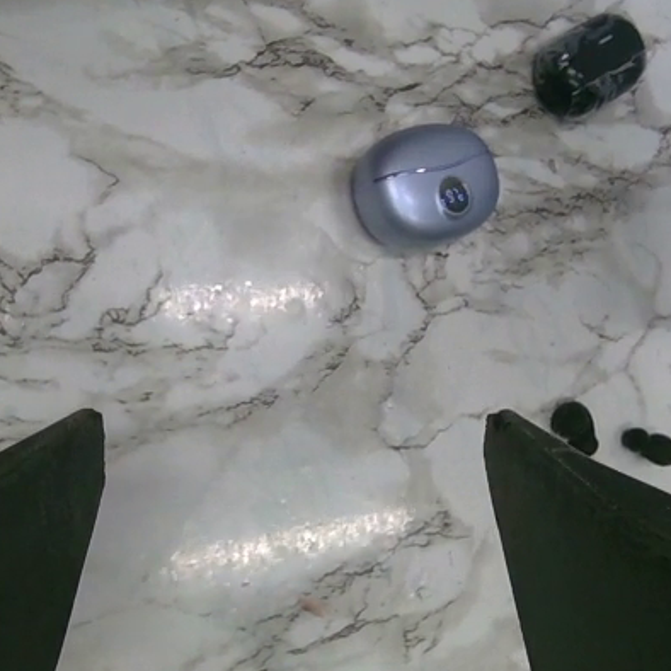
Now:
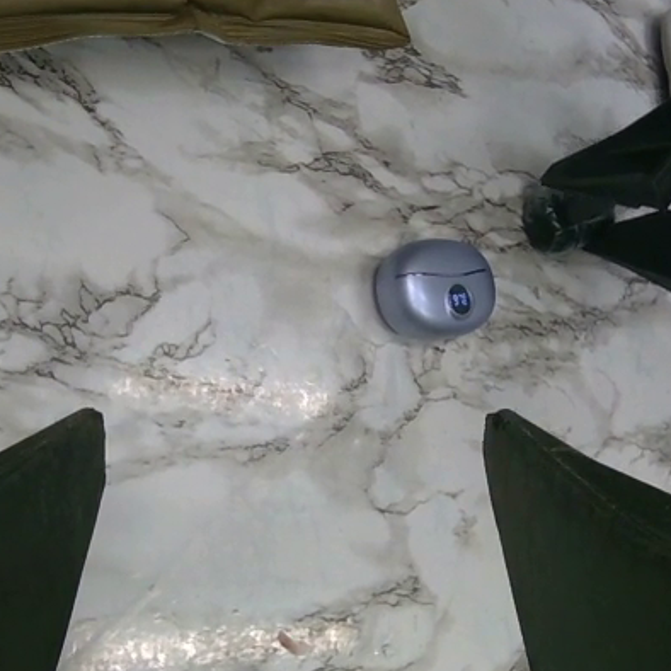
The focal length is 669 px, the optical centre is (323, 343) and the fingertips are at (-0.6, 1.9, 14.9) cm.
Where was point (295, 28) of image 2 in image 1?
out of view
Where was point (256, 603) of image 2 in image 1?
[268, 572]
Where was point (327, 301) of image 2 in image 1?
[298, 224]
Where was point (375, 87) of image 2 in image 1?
out of view
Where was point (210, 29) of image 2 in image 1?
out of view
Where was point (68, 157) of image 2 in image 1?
out of view
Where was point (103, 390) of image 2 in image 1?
[48, 377]
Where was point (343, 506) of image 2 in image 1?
[351, 451]
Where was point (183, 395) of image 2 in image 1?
[143, 364]
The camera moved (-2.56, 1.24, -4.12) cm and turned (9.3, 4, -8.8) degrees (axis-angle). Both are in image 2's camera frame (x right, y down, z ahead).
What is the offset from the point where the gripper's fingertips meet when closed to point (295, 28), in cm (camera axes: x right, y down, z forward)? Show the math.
In image 1: out of view, so can't triangulate
Depth by eye ~ 25.6 cm
Right of the camera = (x - centre x) * depth / focal length = (295 - 323) * 25.6 / 669 = -1.1 cm
Down from the camera = (y - centre y) * depth / focal length = (28 - 343) * 25.6 / 669 = -12.1 cm
Offset = (right, down, depth) - fingertips = (-1.1, -12.1, 25.6) - (-0.6, 1.9, 14.9) = (-0.5, -14.0, 10.7) cm
Would closing now pinch that exact spot? no
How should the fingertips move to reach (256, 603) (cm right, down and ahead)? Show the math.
In image 1: (268, 572)
Lens distortion: small
With the camera's turn undone = (268, 572) rotated by (-9.3, -4, 8.8) degrees = (169, 688)
Parallax in x = 169 - 256 = -87 px
Pixels from centre = 169 - 323 = -154 px
Depth = (focal length * move right - pixels from centre * move ahead) / parallax = (669 * (-2.56) - (-154) * (-4.12)) / (-87) = (-1712.64 - 634.48) / (-87) = -2347.12 / (-87) = 27.0 cm
Right of the camera = (x - centre x) * depth / focal length = (256 - 323) * 27.0 / 669 = -2.7 cm
Down from the camera = (y - centre y) * depth / focal length = (603 - 343) * 27.0 / 669 = 10.5 cm
Offset = (right, down, depth) - fingertips = (-2.7, 10.5, 27.0) - (-0.6, 1.9, 14.9) = (-2.1, 8.6, 12.1) cm
Would closing now pinch that exact spot? no
